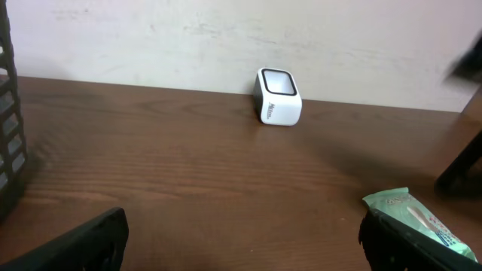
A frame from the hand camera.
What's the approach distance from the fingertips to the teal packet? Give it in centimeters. Approx. 20.1 cm
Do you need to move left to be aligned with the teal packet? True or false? False
